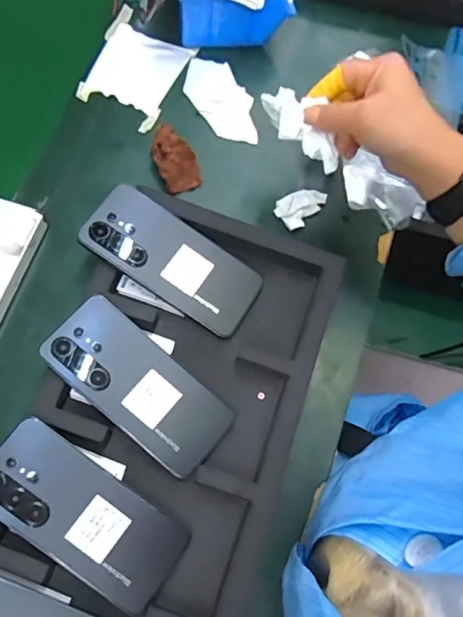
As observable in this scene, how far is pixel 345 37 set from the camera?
669 millimetres

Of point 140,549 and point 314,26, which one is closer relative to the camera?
point 140,549

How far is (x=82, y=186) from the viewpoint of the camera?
1.714 feet

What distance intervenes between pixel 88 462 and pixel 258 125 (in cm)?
41.9

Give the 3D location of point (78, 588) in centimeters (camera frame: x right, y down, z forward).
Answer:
(-12.1, 22.1, 34.5)

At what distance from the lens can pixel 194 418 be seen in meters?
0.410

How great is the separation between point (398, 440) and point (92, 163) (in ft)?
1.378

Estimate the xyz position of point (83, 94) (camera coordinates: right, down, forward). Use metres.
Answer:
(-0.170, -0.237, 0.576)

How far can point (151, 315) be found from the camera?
441 mm

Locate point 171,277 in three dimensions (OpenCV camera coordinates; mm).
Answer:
(-58, -26, 455)

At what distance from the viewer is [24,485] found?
0.355 m

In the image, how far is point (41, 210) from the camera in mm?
508

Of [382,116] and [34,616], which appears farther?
[382,116]

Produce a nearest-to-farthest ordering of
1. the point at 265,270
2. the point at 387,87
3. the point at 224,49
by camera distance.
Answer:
1. the point at 387,87
2. the point at 265,270
3. the point at 224,49

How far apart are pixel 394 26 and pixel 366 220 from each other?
0.291 metres

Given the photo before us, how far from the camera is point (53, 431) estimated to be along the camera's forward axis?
0.379 meters

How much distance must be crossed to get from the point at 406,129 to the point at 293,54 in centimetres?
29.7

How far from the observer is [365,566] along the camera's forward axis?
25.7 cm

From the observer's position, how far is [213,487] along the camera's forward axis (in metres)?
0.386

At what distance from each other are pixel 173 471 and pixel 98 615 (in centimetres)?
12.4

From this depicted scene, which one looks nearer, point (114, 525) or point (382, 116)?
point (114, 525)

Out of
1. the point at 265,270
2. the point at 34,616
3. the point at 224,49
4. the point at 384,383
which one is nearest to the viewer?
the point at 34,616

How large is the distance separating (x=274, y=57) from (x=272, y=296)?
1.121 ft
